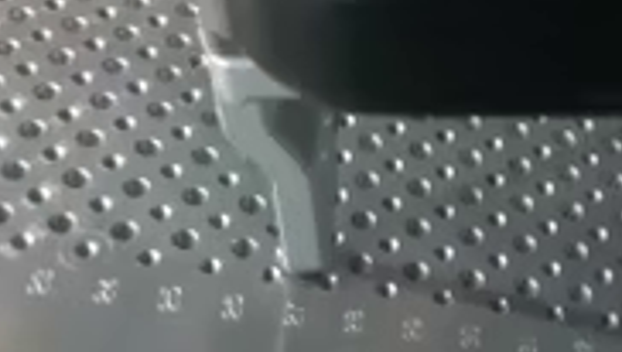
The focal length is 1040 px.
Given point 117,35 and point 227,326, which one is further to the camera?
point 117,35

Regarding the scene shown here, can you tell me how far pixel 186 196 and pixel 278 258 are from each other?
0.042 metres

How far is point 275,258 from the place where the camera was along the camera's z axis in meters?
0.357

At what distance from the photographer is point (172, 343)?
1.082 ft

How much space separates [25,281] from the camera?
340mm

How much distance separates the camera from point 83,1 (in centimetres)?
43.9

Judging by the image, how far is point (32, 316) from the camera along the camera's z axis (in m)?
0.332

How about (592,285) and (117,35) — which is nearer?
(592,285)

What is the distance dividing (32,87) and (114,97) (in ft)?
0.096

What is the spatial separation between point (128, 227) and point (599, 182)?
0.592ft

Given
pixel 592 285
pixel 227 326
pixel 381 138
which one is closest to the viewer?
pixel 227 326

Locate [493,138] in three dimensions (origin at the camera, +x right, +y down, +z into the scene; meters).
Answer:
(0.073, -0.015, 0.412)

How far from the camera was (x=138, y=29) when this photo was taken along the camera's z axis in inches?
16.92

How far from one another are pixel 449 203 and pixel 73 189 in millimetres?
133

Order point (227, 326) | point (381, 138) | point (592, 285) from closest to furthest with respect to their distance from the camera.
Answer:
point (227, 326) < point (592, 285) < point (381, 138)

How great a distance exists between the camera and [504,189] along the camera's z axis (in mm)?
392

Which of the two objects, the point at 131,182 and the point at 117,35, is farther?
the point at 117,35

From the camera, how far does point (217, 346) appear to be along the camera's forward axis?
331 mm

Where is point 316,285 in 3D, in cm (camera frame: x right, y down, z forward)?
(0.2, 3.7, 35.1)

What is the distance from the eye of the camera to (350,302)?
13.71 inches

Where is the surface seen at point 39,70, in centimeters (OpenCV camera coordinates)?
(-10.1, -4.0, 40.7)

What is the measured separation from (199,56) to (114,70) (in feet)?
0.109
